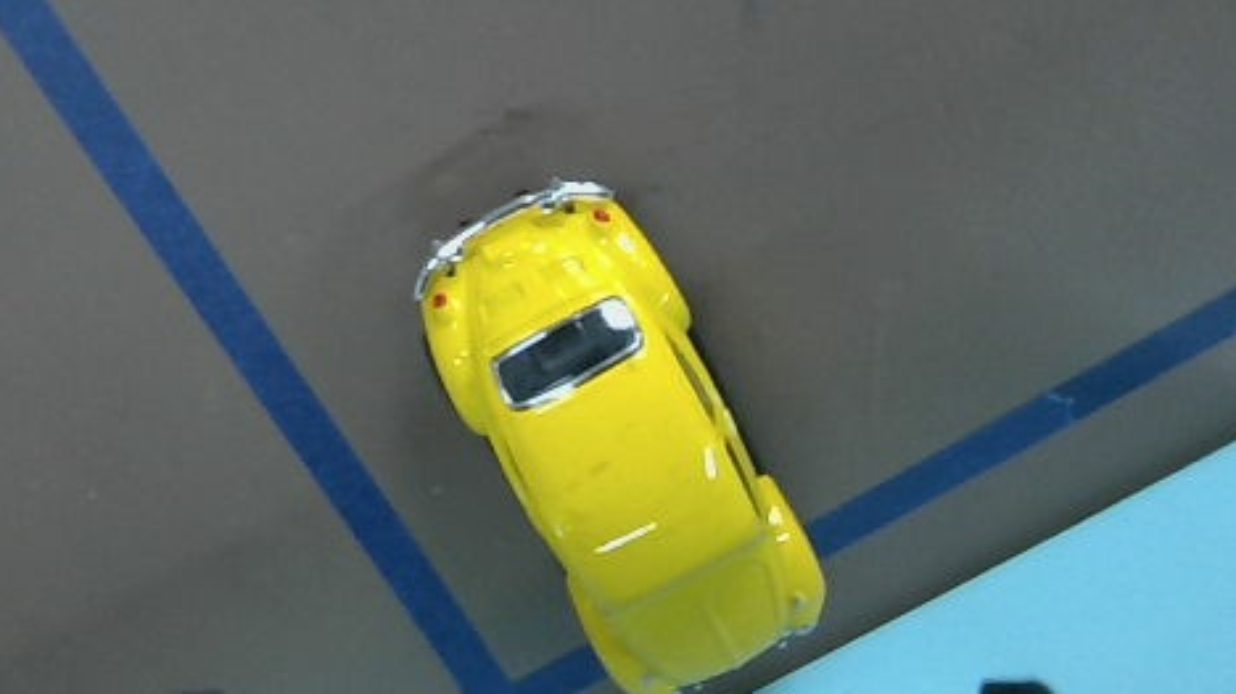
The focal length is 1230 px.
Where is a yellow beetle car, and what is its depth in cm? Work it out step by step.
Location: (555, 312)
Opposite edges: (494, 209), (733, 668)
Apparent size = √((733 − 494)² + (668 − 209)²) = 517 px
Actual size ≈ 9.5 cm
Depth = focal length × actual size ÷ apparent size = 1230 × 9.5 ÷ 517 = 22.6 cm
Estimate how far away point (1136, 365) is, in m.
0.253
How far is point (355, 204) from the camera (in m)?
0.230
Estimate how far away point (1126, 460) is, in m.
0.259
